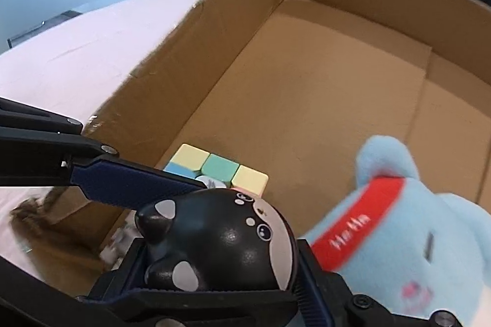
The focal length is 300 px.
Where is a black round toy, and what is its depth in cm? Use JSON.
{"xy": [218, 238], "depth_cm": 8.2}
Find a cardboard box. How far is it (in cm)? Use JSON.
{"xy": [319, 49], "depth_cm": 25.7}
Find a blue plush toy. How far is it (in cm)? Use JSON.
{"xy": [420, 251], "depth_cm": 9.8}
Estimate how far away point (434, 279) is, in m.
0.090
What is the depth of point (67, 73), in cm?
42.6
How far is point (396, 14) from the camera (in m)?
0.234
